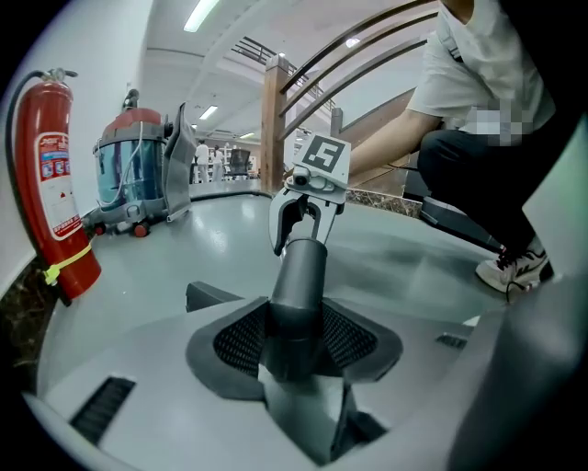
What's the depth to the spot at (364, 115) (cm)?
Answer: Looks like 164.9cm.
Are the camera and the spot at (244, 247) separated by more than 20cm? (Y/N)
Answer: Y
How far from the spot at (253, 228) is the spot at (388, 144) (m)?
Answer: They're about 0.428m apart.
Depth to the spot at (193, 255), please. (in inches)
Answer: Looks like 10.8in.
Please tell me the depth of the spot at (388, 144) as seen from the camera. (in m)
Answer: It's 0.241m away.
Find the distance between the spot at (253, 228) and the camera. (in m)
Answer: 0.433m.
